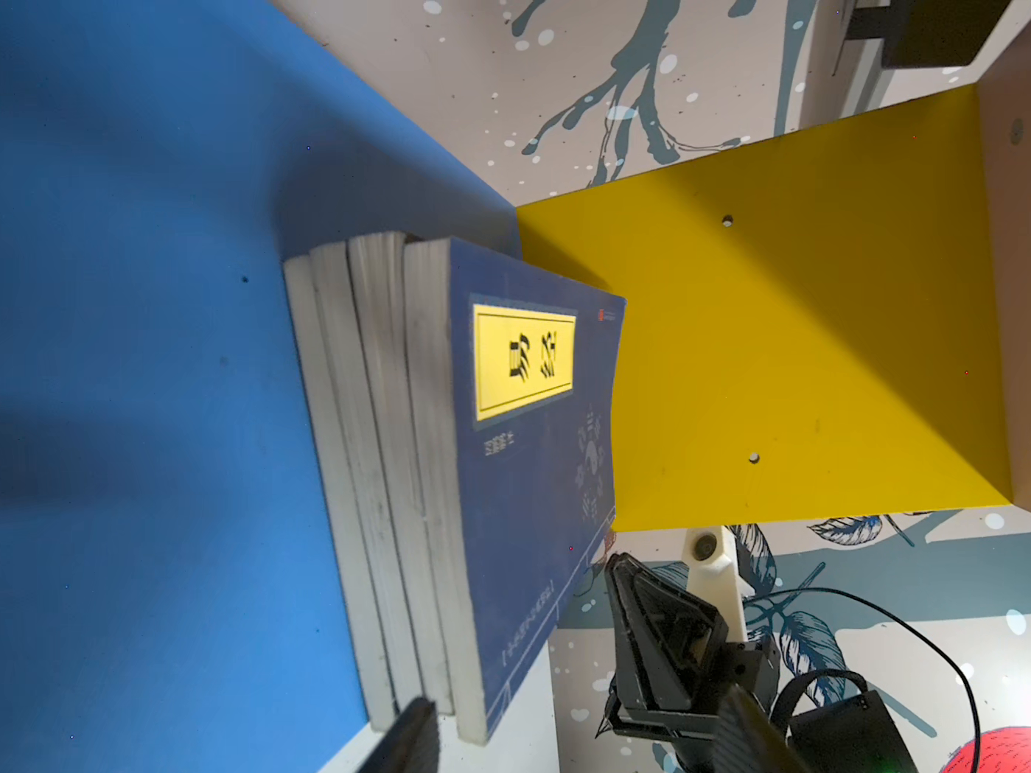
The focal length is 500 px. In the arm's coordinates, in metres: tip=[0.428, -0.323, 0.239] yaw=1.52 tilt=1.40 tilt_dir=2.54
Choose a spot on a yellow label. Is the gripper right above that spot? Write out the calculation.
Yellow label: pixel (522, 342)
Spot straight below the gripper: (245, 726)
Gap right in the image: about 0.017 m
Gap up in the image: about 0.104 m
Image right, in the arm's axes = (cos(yaw), sin(yaw)) = (cos(1.52), sin(1.52)) = (0.051, 0.999)
Image up, in the arm's axes = (-sin(yaw), cos(yaw)) = (-0.999, 0.051)
Move = gap right * image right + gap up * image up = 0.017 * (0.051, 0.999) + 0.104 * (-0.999, 0.051) = (-0.103, 0.022) m
New position = tip + move = (0.428, -0.323) + (-0.103, 0.022) = (0.325, -0.301) m
Distance to move = sqrt((-0.103)^2 + 0.022^2) = 0.105 m
Lined up (within 0.02 m)? 0.105 >= 0.02, so no
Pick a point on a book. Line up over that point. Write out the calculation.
Book: pixel (458, 351)
Spot straight below the gripper: (245, 726)
Gap right in the image: about -0.015 m, ignoring height (the point only appears right of the landing spot because of the viewpoint)
Gap up in the image: about 0.077 m
Image right, in the arm's axes = (cos(yaw), sin(yaw)) = (cos(1.52), sin(1.52)) = (0.051, 0.999)
Image up, in the arm's axes = (-sin(yaw), cos(yaw)) = (-0.999, 0.051)
Move = gap right * image right + gap up * image up = -0.015 * (0.051, 0.999) + 0.077 * (-0.999, 0.051) = (-0.078, -0.011) m
New position = tip + move = (0.428, -0.323) + (-0.078, -0.011) = (0.350, -0.334) m
Distance to move = sqrt((-0.078)^2 + (-0.011)^2) = 0.079 m
Lined up to begin with (within 0.02 m)? 0.079 >= 0.02, so no
